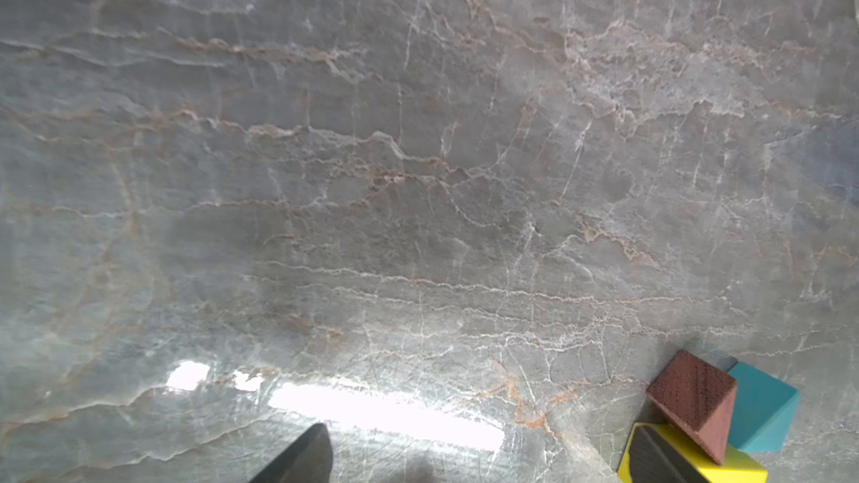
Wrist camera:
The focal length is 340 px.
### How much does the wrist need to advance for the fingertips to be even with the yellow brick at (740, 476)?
3.2 cm.

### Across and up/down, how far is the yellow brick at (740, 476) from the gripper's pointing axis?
Move the gripper 12.2 cm right and 6.8 cm down.

